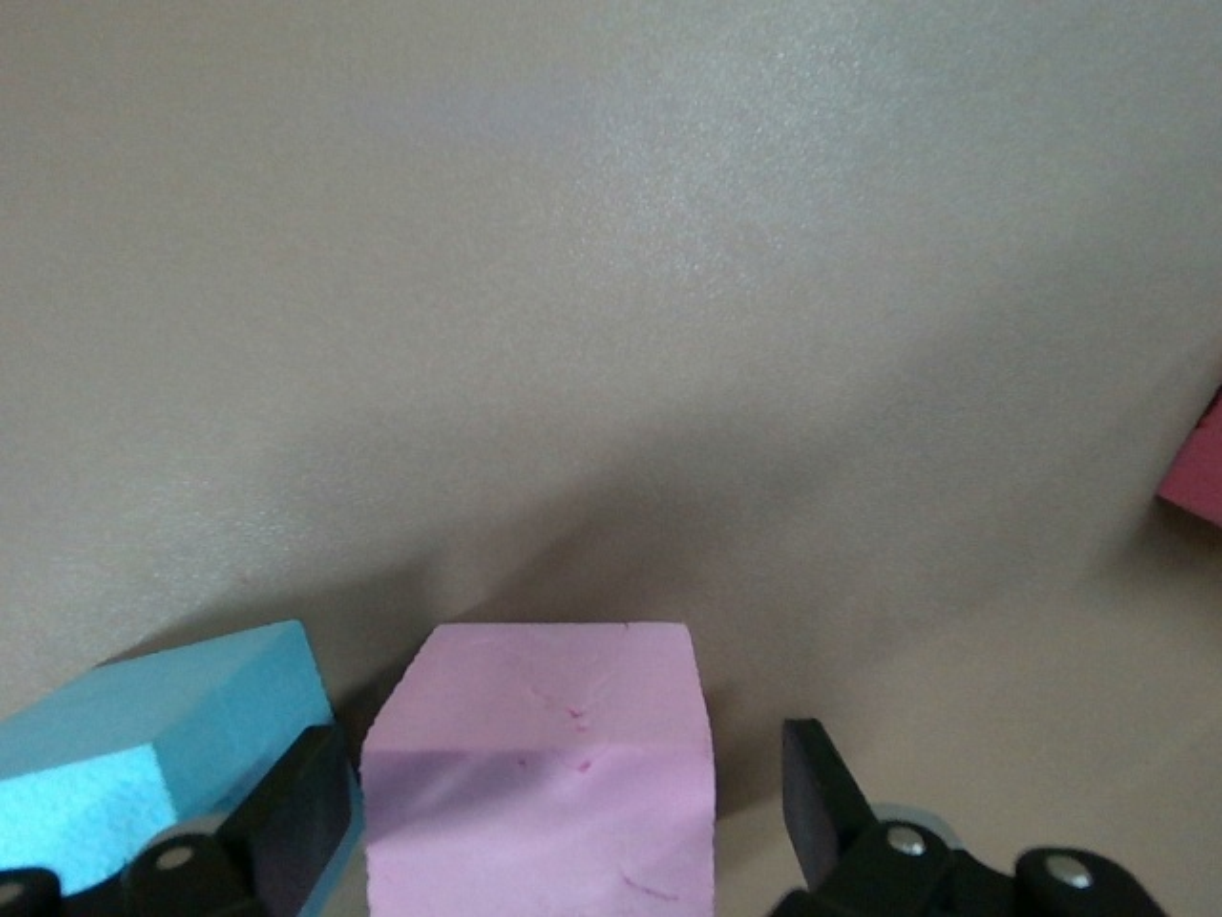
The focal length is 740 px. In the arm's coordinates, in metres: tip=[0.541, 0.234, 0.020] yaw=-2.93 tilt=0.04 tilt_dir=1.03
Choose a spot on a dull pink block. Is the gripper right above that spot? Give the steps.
Dull pink block: at (537, 759)
Where the gripper would land: (566, 730)
Gap right in the picture ≈ -0.002 m
Gap up in the picture ≈ 0.013 m, ignoring height (the point only appears below the landing spot because of the viewpoint)
Picture right, in the arm's axes = (cos(yaw), sin(yaw)) = (cos(-2.93), sin(-2.93)) = (-0.978, -0.210)
Picture up, in the arm's axes = (-sin(yaw), cos(yaw)) = (0.210, -0.978)
Move = gap right · picture right + gap up · picture up = -0.002 · (-0.978, -0.210) + 0.013 · (0.210, -0.978) = (0.005, -0.012) m
New position = tip + move = (0.541, 0.234) + (0.005, -0.012) = (0.546, 0.222) m
Distance to move = √(0.005² + (-0.012)²) = 0.013 m
Lined up (within 0.02 m)? 0.013 < 0.02, so yes
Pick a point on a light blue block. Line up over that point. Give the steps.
Light blue block: at (159, 740)
Where the gripper would land: (566, 730)
Gap right in the picture ≈ -0.069 m
Gap up in the picture ≈ 0.016 m
Picture right, in the arm's axes = (cos(yaw), sin(yaw)) = (cos(-2.93), sin(-2.93)) = (-0.978, -0.210)
Picture up, in the arm's axes = (-sin(yaw), cos(yaw)) = (0.210, -0.978)
Move = gap right · picture right + gap up · picture up = -0.069 · (-0.978, -0.210) + 0.016 · (0.210, -0.978) = (0.071, -0.001) m
New position = tip + move = (0.541, 0.234) + (0.071, -0.001) = (0.612, 0.233) m
Distance to move = √(0.071² + (-0.001)²) = 0.071 m
Lined up before the move (within 0.02 m)? 0.071 ≥ 0.02, so no
